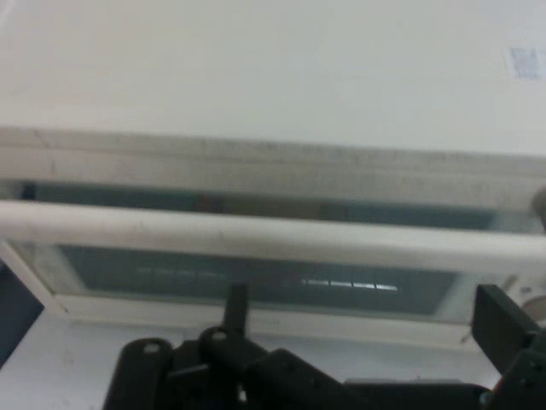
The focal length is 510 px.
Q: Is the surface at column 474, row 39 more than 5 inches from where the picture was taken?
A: Yes.
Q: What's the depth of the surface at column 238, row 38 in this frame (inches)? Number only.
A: 13.2
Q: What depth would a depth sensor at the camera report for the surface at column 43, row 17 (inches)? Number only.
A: 13.8
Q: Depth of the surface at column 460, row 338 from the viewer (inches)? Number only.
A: 19.3
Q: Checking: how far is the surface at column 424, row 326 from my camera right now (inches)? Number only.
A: 18.9
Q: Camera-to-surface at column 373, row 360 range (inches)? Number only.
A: 20.5
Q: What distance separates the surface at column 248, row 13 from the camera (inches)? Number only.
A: 13.8
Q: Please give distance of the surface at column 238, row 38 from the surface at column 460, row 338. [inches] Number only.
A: 13.6
